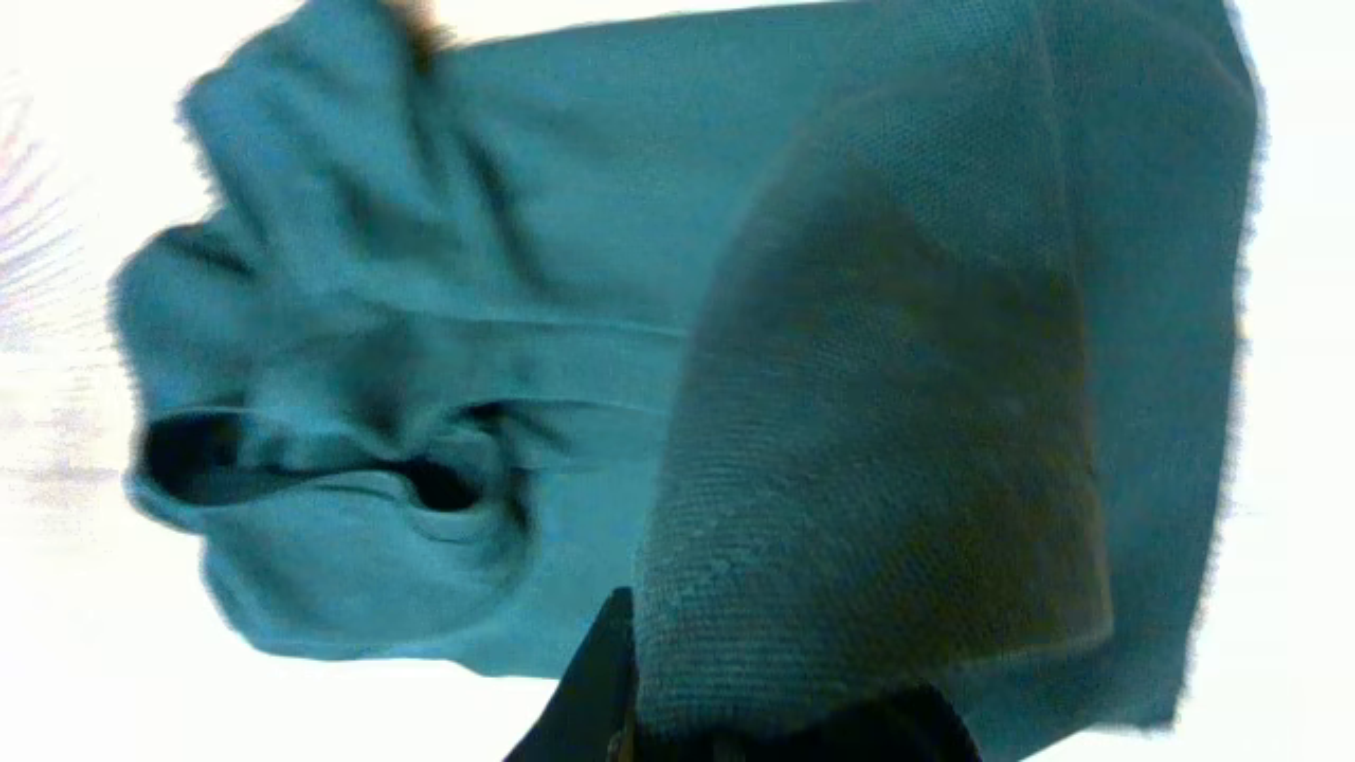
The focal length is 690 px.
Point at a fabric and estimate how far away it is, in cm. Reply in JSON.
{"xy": [407, 329], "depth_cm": 22.9}
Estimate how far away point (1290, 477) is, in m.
0.178
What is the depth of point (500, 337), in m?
0.227
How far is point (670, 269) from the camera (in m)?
0.212
